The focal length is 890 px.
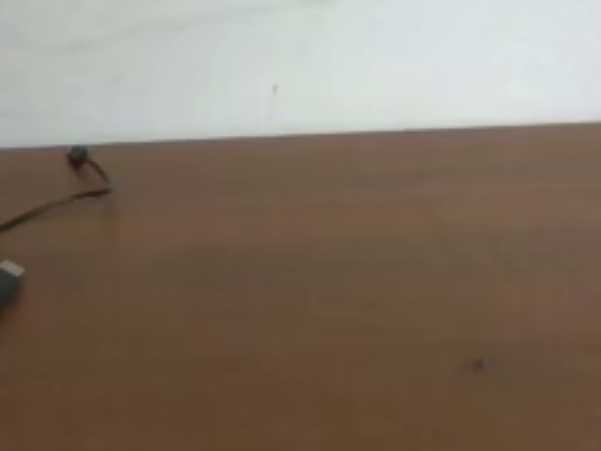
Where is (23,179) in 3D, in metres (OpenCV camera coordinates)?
(-0.182, -0.031, 0.563)

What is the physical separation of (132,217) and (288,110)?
0.163 meters

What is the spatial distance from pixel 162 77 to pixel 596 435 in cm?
36.3

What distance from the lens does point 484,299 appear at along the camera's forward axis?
1.548 ft

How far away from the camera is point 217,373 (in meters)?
0.400

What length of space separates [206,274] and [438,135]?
0.845 feet

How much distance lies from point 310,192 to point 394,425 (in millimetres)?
218

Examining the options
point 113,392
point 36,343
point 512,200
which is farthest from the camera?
point 512,200

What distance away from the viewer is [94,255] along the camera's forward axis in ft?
1.588

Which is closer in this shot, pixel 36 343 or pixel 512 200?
pixel 36 343

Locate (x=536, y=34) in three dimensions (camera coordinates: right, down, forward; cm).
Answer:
(15.8, -13.1, 65.3)

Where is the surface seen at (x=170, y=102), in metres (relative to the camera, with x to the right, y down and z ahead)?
(-0.092, -0.085, 0.616)

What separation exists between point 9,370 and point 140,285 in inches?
3.67

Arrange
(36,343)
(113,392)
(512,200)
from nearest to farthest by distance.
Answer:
(113,392)
(36,343)
(512,200)

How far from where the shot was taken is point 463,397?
0.399 m

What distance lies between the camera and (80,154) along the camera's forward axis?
23.14 inches

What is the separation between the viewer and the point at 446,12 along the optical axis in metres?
0.631

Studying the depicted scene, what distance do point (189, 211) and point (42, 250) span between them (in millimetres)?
95

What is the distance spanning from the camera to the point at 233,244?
504 mm

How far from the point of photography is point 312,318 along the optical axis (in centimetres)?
44.5

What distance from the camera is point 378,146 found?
2.096ft
